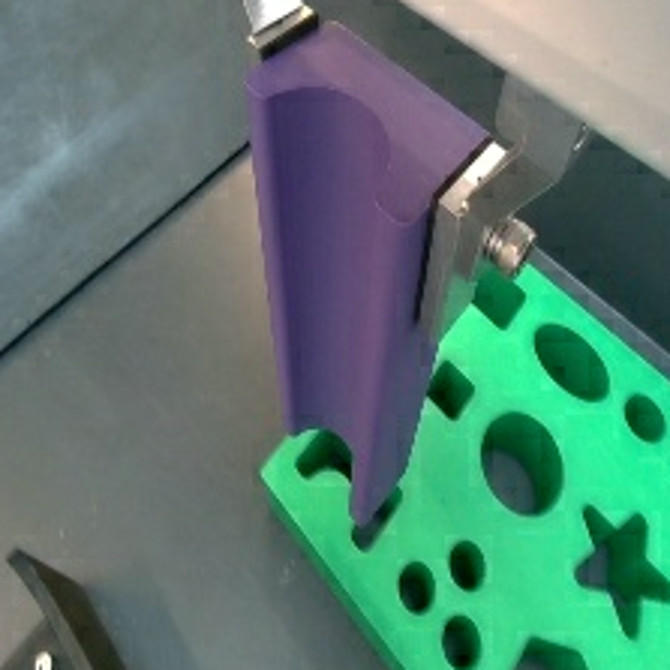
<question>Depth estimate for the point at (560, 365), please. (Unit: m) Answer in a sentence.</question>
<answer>The point at (560, 365) sits 0.364 m from the camera.</answer>
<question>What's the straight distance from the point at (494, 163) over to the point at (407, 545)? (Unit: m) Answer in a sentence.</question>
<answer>distance from the point at (494, 163) to the point at (407, 545) is roughly 0.213 m</answer>
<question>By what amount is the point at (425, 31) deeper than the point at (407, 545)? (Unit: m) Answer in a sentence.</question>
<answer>The depth of the point at (425, 31) exceeds that of the point at (407, 545) by 0.162 m.</answer>
